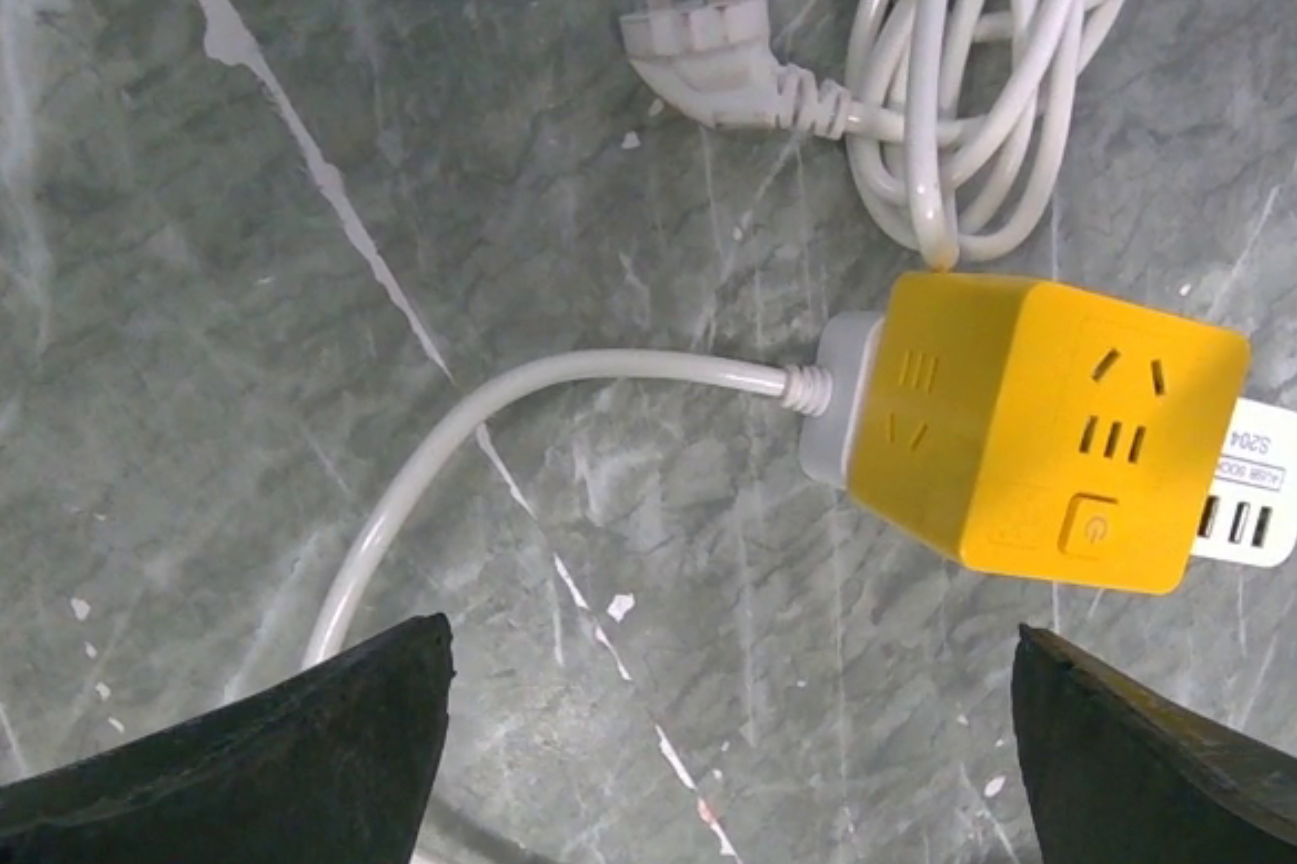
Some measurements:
How wide is the yellow cube socket, so I know how far to open the claw?
a) 11.7 centimetres b) 8.2 centimetres c) 5.8 centimetres
Answer: c)
If you measured from the camera, would the yellow cube socket or the white power strip be closer?
a) the yellow cube socket b) the white power strip
Answer: a)
Report the point-to-point distance between the white power strip at (x=1251, y=509) and the yellow cube socket at (x=1049, y=394).
a) 23.4 centimetres b) 13.9 centimetres c) 66.0 centimetres d) 39.3 centimetres
Answer: b)
In the real world, how long is the yellow cube socket?
a) 4.8 centimetres b) 8.1 centimetres
Answer: b)
